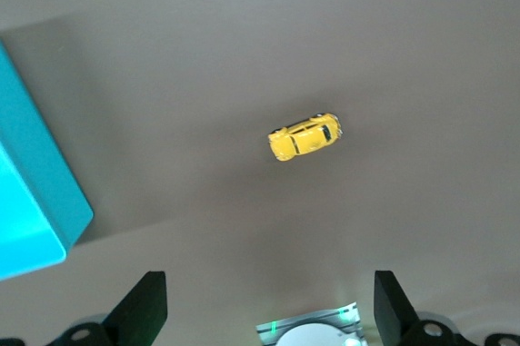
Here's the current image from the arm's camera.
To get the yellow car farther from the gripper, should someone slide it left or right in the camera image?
right
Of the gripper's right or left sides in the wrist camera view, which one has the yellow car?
right
